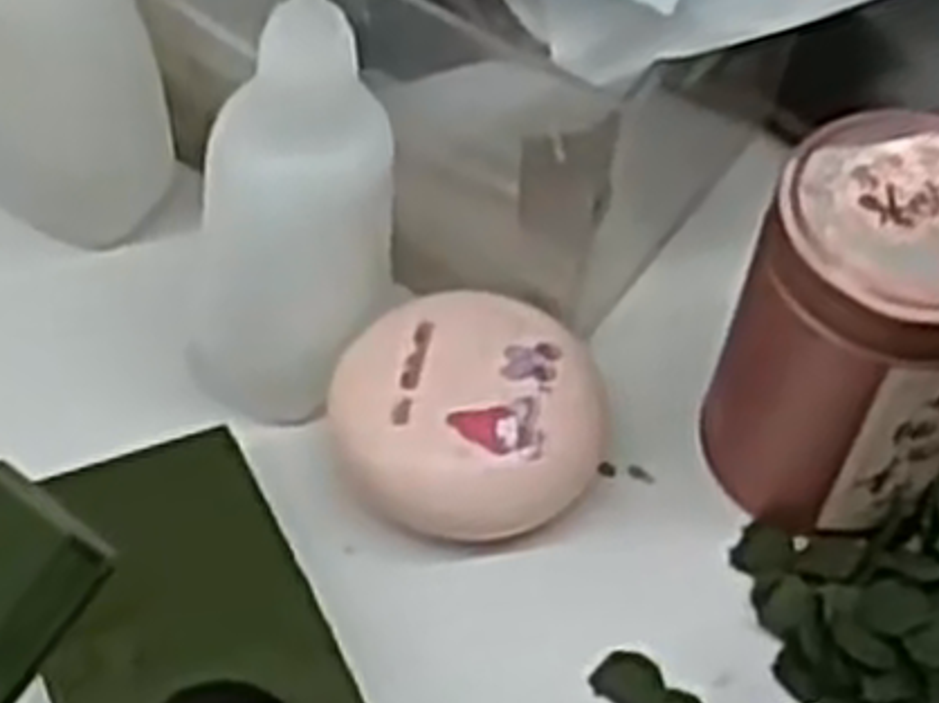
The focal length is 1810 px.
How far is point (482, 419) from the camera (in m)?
0.32
